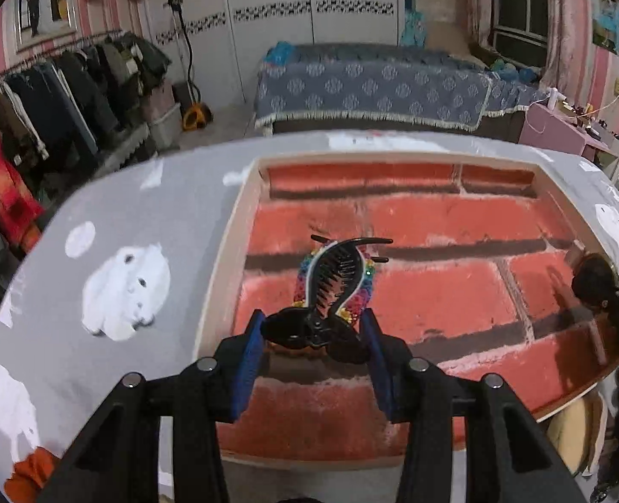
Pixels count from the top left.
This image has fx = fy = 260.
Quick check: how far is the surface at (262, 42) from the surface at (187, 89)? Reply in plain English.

roughly 1.02 metres

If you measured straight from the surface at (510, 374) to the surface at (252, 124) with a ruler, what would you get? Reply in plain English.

Just about 2.64 metres.

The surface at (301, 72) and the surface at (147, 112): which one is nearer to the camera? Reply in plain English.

Pretty sure it's the surface at (301, 72).

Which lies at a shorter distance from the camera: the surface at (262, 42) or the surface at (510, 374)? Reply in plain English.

The surface at (510, 374) is nearer.

